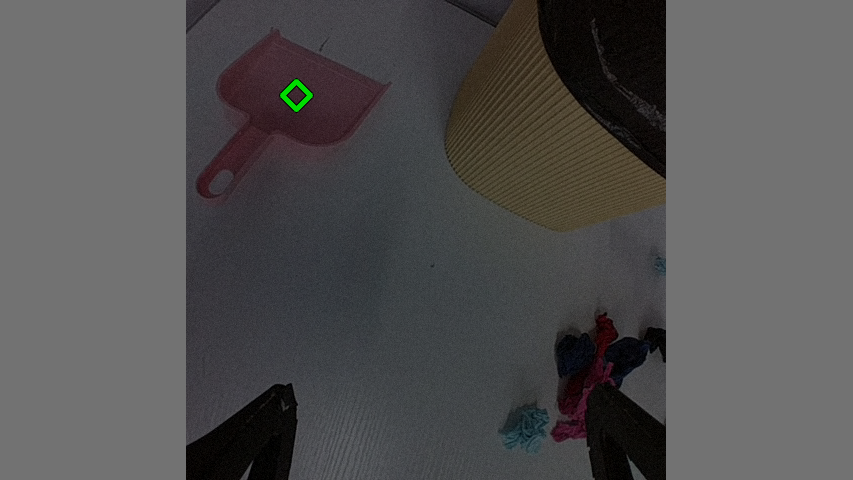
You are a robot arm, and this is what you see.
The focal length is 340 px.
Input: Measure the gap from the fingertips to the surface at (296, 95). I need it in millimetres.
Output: about 301mm
